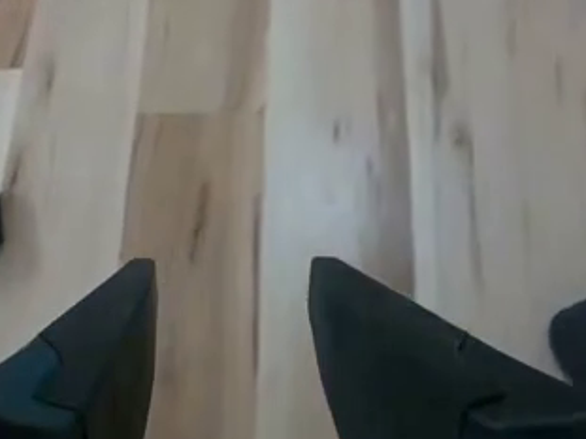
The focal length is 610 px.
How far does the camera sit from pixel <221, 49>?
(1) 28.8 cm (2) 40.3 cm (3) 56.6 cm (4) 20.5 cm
4
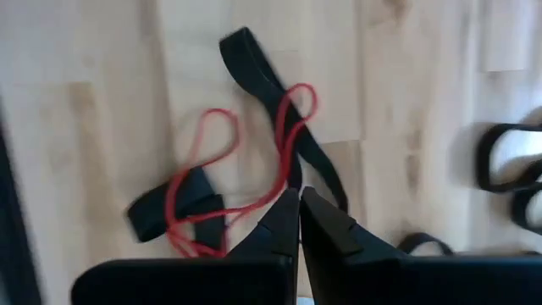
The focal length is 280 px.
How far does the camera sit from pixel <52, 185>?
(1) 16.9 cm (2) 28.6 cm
1
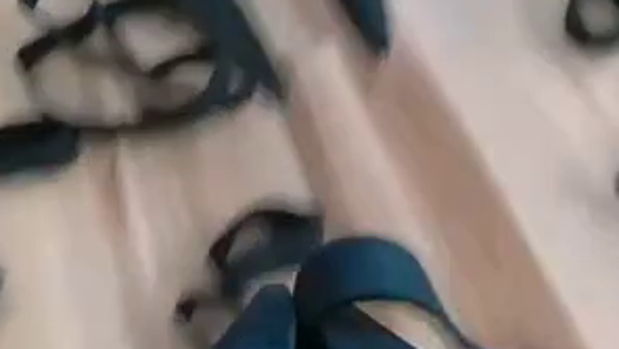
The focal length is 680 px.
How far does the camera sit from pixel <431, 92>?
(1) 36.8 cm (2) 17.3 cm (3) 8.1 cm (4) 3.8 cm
1
